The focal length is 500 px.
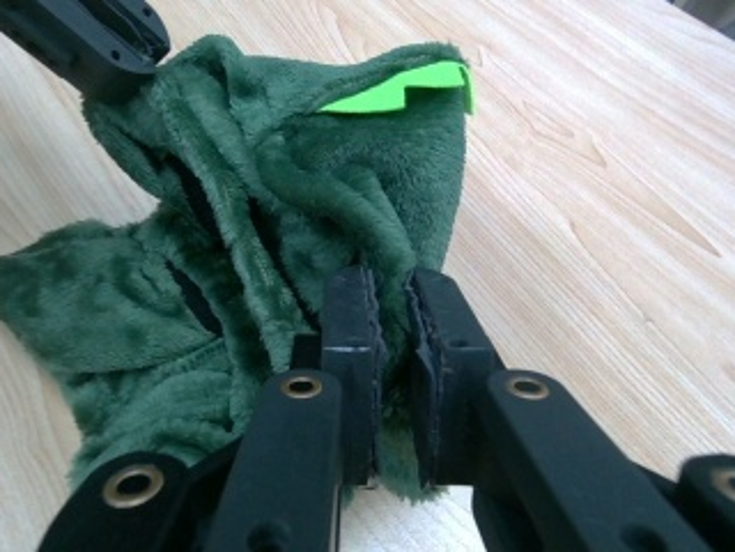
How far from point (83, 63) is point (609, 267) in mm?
229

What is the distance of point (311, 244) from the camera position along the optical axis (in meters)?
0.123

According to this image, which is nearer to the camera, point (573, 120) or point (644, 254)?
point (644, 254)

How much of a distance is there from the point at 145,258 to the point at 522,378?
0.498 ft

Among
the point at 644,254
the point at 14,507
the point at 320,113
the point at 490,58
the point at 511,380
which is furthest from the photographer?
the point at 490,58

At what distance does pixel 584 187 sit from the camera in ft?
0.881

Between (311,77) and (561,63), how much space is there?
0.810 feet

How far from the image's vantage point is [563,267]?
0.784ft

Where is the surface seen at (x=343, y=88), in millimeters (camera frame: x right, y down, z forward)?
(-6, -47, 126)

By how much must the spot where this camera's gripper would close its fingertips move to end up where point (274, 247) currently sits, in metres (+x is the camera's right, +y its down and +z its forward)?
(-0.028, -0.014, 0.016)

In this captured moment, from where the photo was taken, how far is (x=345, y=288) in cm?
9.8

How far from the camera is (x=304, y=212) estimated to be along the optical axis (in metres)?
0.122

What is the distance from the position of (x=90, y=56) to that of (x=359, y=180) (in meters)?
0.087

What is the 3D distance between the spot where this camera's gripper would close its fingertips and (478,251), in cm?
13.5

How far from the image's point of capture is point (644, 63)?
0.337 metres

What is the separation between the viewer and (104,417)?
0.160 m

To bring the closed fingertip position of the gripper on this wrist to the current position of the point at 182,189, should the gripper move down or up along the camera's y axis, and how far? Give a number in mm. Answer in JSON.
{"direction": "up", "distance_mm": 33}

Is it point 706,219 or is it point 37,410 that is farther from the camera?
point 706,219

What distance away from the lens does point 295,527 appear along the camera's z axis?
0.048 m

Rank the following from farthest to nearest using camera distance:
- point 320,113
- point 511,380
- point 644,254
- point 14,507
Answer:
1. point 644,254
2. point 14,507
3. point 320,113
4. point 511,380

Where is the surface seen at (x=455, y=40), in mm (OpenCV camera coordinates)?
(57, -153, 325)

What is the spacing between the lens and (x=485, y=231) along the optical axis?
24.5cm

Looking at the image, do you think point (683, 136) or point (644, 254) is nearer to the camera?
point (644, 254)

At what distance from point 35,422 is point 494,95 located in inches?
11.11

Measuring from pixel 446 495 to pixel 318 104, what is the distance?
0.138m

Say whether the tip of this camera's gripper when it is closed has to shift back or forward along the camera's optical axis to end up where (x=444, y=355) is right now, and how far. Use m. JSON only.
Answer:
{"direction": "back", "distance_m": 0.035}

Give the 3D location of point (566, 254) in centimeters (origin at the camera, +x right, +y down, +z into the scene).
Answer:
(9.5, -1.0, 24.4)
